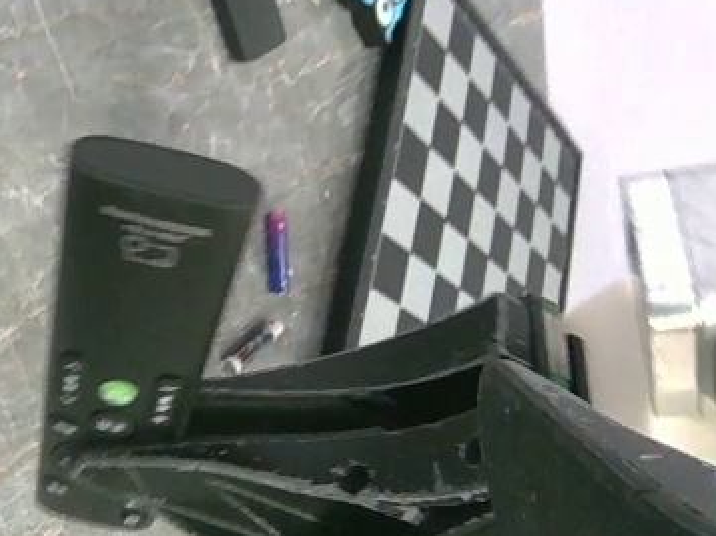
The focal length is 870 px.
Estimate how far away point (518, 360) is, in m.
0.21
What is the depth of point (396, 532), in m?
0.22
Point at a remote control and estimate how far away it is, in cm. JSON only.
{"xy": [159, 215], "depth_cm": 17.3}
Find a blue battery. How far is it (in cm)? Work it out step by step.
Location: (275, 229)
Endpoints: (276, 211), (280, 293)
Apparent size = sqrt((280 - 276)**2 + (293 - 211)**2) = 82 px
True size ~ 4.4 cm
Depth = focal length * true size / apparent size = 870 * 4.4 / 82 = 46.7 cm
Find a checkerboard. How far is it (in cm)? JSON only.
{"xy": [460, 229], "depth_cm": 59.3}
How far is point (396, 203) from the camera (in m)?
0.53
